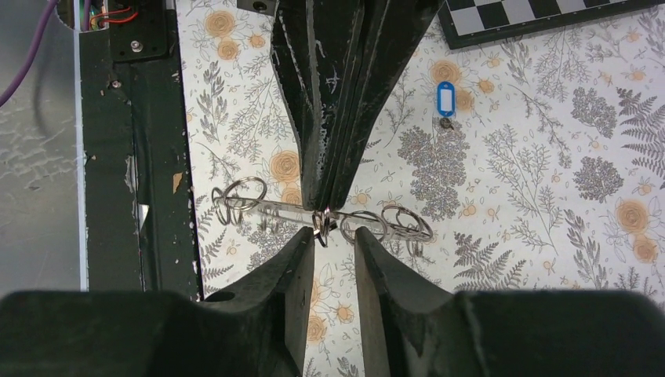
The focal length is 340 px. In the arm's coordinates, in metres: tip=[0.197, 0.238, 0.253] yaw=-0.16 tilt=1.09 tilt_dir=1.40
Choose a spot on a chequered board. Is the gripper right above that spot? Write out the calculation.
Chequered board: at (478, 21)
Where the gripper would land: (330, 254)
Gap right in the picture ~ 0.191 m
Gap up in the picture ~ 0.293 m
Picture right, in the arm's axes = (cos(yaw), sin(yaw)) = (cos(-0.16), sin(-0.16)) = (0.987, -0.159)
Picture up, in the arm's axes = (-sin(yaw), cos(yaw)) = (0.159, 0.987)
Move = gap right * picture right + gap up * picture up = 0.191 * (0.987, -0.159) + 0.293 * (0.159, 0.987) = (0.235, 0.259) m
Target = tip + move = (0.197, 0.238) + (0.235, 0.259) = (0.432, 0.497) m
Length of the move = sqrt(0.235**2 + 0.259**2) = 0.350 m
Lined up (within 0.02 m)? 0.350 >= 0.02, so no
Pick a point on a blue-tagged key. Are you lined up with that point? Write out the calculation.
Blue-tagged key: at (446, 89)
Where the gripper would land: (330, 254)
Gap right in the picture ~ 0.148 m
Gap up in the picture ~ 0.206 m
Picture right, in the arm's axes = (cos(yaw), sin(yaw)) = (cos(-0.16), sin(-0.16)) = (0.987, -0.159)
Picture up, in the arm's axes = (-sin(yaw), cos(yaw)) = (0.159, 0.987)
Move = gap right * picture right + gap up * picture up = 0.148 * (0.987, -0.159) + 0.206 * (0.159, 0.987) = (0.179, 0.180) m
Target = tip + move = (0.197, 0.238) + (0.179, 0.180) = (0.376, 0.418) m
Length of the move = sqrt(0.179**2 + 0.180**2) = 0.254 m
Lined up (within 0.02 m)? 0.254 >= 0.02, so no
